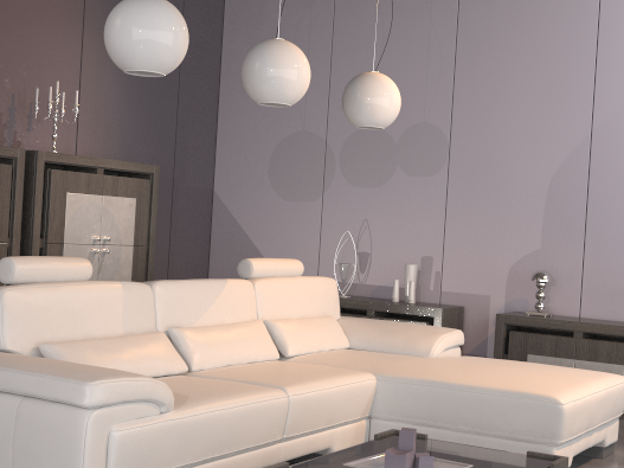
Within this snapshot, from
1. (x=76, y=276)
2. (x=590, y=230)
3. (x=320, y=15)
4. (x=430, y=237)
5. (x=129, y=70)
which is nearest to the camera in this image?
(x=129, y=70)

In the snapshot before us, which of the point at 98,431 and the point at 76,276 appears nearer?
the point at 98,431

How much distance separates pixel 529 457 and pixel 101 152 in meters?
4.39

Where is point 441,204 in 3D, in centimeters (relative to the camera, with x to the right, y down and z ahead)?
(90, -21, 723)

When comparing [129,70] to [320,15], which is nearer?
[129,70]

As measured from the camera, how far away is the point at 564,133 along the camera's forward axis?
677 centimetres

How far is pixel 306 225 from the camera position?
781cm

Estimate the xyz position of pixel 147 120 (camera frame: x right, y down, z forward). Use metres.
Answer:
(-1.16, -0.81, 7.58)

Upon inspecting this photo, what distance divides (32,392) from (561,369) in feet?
9.00

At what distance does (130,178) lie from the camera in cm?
686

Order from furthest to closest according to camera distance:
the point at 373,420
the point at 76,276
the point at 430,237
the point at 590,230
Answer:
the point at 430,237, the point at 590,230, the point at 373,420, the point at 76,276

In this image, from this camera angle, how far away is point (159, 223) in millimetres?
7753

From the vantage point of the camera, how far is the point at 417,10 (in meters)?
7.37

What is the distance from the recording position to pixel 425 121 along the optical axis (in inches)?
288

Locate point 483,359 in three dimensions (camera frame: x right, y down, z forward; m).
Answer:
(0.88, 0.64, 5.31)

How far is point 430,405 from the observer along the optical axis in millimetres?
4585

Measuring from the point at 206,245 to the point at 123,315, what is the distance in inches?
156

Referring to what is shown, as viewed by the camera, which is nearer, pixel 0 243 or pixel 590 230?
pixel 0 243

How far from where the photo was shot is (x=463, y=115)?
7.16 meters

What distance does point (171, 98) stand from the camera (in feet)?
25.5

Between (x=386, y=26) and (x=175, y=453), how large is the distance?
463cm

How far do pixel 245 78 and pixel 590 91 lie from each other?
2973 millimetres

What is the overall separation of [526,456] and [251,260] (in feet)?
6.66
